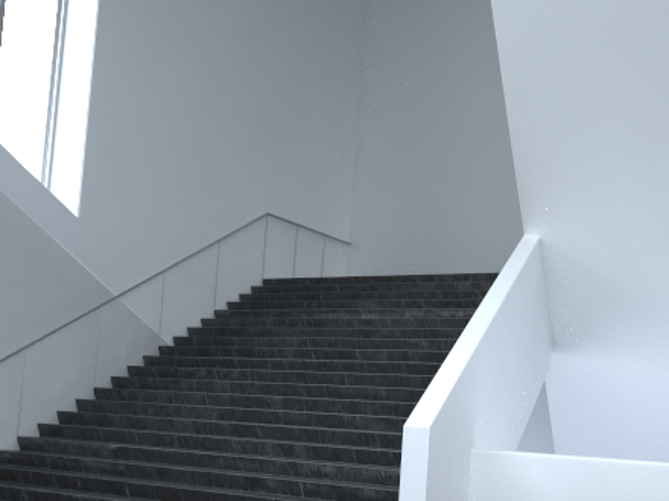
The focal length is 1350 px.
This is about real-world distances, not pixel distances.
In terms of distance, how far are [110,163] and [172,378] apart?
3.11 m

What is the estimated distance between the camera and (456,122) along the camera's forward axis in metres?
24.3

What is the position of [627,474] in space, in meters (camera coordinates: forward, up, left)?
(11.57, -1.94, -2.54)

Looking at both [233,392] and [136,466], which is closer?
[136,466]

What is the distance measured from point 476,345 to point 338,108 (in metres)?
12.8

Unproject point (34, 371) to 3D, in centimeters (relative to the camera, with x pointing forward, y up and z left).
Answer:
(1698, -151, 374)

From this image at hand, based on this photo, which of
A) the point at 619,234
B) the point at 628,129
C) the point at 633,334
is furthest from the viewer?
the point at 633,334

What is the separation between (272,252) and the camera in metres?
22.8

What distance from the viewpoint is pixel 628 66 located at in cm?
1351

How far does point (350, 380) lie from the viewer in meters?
16.2

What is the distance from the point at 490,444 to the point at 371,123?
12.8 meters

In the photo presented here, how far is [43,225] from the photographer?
1713cm

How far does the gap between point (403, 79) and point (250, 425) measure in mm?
11638

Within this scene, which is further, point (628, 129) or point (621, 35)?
point (628, 129)

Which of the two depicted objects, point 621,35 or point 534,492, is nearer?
point 534,492

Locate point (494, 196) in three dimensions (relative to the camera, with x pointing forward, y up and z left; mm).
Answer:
(23548, 945, -2814)

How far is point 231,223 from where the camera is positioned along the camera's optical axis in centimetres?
2148

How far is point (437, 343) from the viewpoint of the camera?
16.8m

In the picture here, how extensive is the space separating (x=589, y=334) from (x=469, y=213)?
6.71m

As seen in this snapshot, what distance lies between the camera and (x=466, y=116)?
79.5 feet

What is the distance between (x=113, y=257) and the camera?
18523 millimetres

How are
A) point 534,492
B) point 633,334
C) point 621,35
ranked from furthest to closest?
point 633,334 > point 621,35 > point 534,492

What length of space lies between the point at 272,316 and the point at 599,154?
6.97 m
